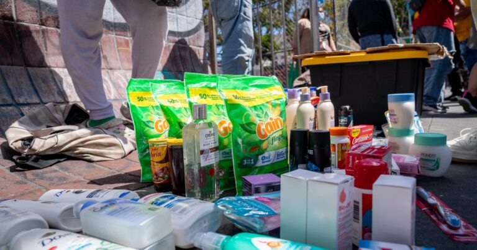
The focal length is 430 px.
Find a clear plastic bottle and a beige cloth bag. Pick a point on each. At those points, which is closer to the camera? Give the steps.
Clear plastic bottle: pixel (202, 156), depth ~ 107.0 cm
Beige cloth bag: pixel (64, 135), depth ~ 149.1 cm
Comparison: 107.0 < 149.1
Closer: clear plastic bottle
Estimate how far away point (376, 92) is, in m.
1.88
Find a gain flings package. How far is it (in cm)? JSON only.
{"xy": [256, 125], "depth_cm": 114.8}
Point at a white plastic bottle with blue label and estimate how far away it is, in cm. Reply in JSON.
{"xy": [87, 194], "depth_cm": 102.3}
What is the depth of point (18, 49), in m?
1.92
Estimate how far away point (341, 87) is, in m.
1.96
